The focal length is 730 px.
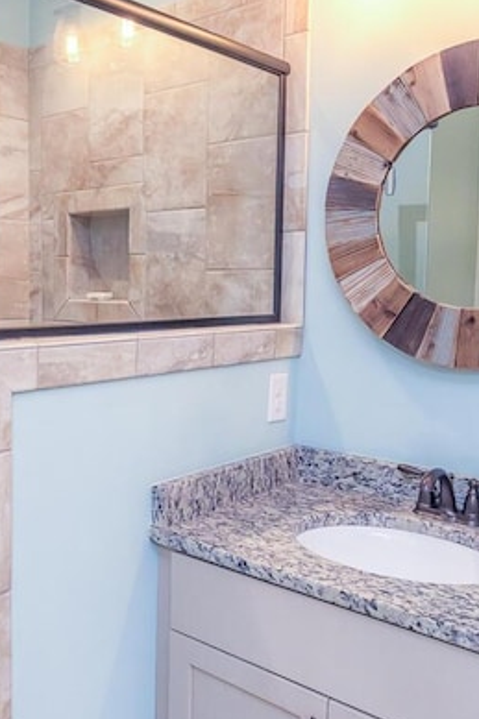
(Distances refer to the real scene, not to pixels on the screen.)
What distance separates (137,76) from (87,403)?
97cm

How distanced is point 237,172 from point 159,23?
45 cm

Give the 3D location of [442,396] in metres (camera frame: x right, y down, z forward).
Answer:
(0.45, 0.08, 1.73)

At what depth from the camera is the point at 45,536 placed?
1285 millimetres

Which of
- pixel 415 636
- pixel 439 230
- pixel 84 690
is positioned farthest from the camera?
pixel 439 230

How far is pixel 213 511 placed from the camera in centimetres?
163

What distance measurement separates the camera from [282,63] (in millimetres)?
1856

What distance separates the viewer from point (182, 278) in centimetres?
181

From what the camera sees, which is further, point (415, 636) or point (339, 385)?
point (339, 385)

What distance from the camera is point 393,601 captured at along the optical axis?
1.20 m

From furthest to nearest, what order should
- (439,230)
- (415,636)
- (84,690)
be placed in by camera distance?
(439,230), (84,690), (415,636)

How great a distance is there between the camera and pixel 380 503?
178 centimetres

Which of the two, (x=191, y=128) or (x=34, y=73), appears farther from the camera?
(x=191, y=128)

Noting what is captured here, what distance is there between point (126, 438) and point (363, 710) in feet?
2.06

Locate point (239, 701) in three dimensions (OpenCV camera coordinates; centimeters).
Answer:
(-1, 66, 142)

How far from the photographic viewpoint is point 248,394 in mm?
1773

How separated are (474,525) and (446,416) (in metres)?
0.25

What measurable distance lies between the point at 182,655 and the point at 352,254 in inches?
39.1

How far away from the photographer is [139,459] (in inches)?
57.7

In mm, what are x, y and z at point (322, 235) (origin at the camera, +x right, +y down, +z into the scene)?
(198, -317, 1864)

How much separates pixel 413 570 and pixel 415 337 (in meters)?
0.51

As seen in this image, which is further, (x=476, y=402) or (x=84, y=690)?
(x=476, y=402)

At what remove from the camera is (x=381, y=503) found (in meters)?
1.78
